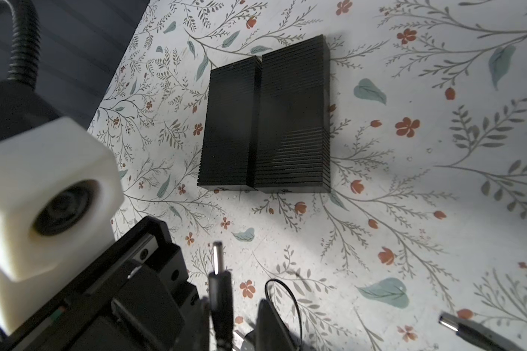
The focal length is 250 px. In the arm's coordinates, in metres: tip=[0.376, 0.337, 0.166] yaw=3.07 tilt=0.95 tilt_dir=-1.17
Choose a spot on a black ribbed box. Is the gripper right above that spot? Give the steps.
Black ribbed box: pixel (294, 130)
Spot straight below the gripper: (229, 313)
Error right in the image ≈ -0.005 m (measured parallel to the ground, though from here the point appears right of the landing spot)
Error up in the image ≈ 0.128 m
Image right, in the arm's axes = (cos(yaw), sin(yaw)) = (cos(3.07), sin(3.07)) = (-0.997, 0.072)
Image up, in the arm's axes = (-sin(yaw), cos(yaw)) = (-0.072, -0.997)
Move = error right × image right + error up × image up = -0.005 × (-0.997, 0.072) + 0.128 × (-0.072, -0.997) = (-0.004, -0.128) m
Goal = tip + move = (0.376, 0.337) + (-0.004, -0.128) = (0.372, 0.209) m
Length of the move = √((-0.004)² + (-0.128)²) = 0.128 m
Lined up (within 0.02 m)? 0.128 ≥ 0.02, so no
